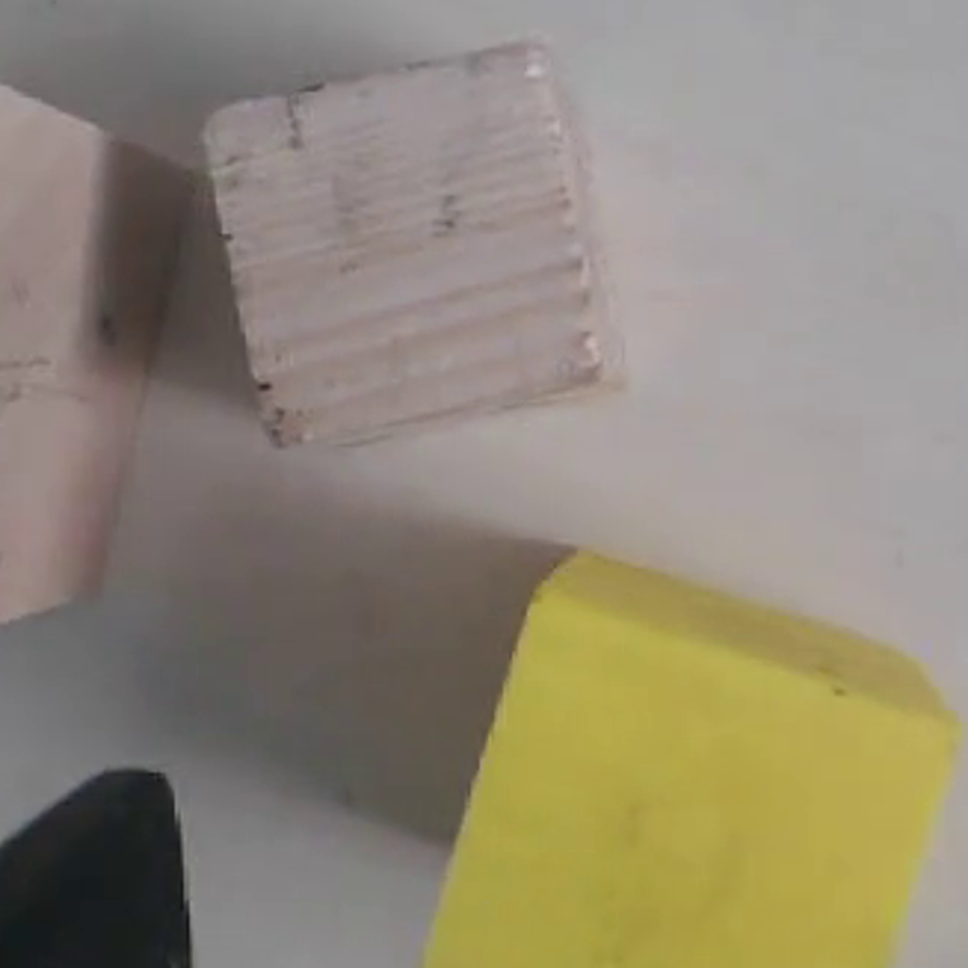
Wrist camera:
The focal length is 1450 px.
Which way would a fan aimed from the yellow cube seen at [714, 771] at the smallest pale cube seen at [404, 211] push the air, right or left as seen by the camera? Answer in JSON. -> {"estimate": "left"}
Split the photo with one vertical cut so the yellow cube seen at [714, 771] and the smallest pale cube seen at [404, 211] land in different parts: is the yellow cube seen at [714, 771] in the right or left part? Answer in JSON. -> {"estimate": "right"}
Counting pixel rows from the top of the image, which of the smallest pale cube seen at [404, 211] or the yellow cube seen at [714, 771] has the lower row index? Answer in JSON. -> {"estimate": "the smallest pale cube"}
